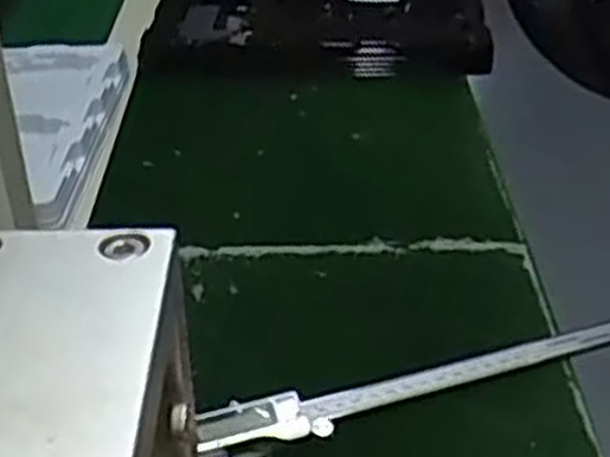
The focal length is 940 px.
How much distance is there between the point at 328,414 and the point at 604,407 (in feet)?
2.840

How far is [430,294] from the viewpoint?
2.009 ft

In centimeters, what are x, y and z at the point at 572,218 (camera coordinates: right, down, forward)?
(29.1, -1.0, 104.6)

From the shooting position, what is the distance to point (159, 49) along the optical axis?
83.6 cm

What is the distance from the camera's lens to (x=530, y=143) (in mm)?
958

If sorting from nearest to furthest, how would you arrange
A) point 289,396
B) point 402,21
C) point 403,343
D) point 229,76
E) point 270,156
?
point 289,396 < point 403,343 < point 270,156 < point 229,76 < point 402,21

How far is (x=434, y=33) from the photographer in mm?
889

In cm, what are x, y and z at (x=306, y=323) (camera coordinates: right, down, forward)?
(0.1, 6.0, 58.9)

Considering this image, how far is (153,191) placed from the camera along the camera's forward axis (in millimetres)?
722

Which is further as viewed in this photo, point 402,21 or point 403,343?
point 402,21

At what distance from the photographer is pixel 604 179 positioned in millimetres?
991

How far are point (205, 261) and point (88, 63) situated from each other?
28.8 cm

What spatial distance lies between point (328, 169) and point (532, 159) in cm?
31.8

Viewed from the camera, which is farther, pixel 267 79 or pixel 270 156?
pixel 267 79

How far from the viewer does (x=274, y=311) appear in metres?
0.587

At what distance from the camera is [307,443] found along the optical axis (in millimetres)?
466

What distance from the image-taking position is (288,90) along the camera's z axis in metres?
0.819

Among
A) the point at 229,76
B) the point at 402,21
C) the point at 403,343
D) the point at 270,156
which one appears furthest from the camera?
the point at 402,21

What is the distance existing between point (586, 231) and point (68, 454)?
38.81 inches

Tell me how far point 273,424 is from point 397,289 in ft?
0.568

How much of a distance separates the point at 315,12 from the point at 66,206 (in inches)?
15.08

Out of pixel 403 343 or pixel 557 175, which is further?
pixel 557 175

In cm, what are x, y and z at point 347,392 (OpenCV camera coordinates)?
(2.3, 8.7, 49.7)
